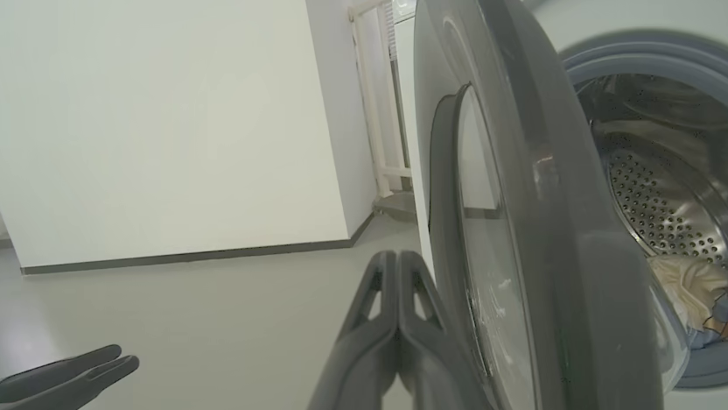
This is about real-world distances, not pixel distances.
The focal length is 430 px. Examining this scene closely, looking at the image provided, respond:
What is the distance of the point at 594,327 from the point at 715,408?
36.6cm

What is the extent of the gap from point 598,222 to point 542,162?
28 millimetres

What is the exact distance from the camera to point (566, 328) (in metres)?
0.138

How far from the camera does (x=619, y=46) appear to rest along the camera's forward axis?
34.3 centimetres

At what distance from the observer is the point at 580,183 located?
0.150m

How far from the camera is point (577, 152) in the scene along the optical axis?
0.506 feet

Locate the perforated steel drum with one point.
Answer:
(656, 204)

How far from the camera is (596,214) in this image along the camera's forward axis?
0.147 meters

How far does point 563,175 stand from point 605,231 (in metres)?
0.024

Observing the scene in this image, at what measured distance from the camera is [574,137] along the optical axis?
0.157 meters

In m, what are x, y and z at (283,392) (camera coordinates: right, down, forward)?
(-0.196, 0.449, 1.018)

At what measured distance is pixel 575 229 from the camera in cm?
14.2

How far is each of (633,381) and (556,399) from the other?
0.026 meters

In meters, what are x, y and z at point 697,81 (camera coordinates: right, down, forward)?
(0.244, -0.091, 0.306)

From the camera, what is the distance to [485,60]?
0.177m
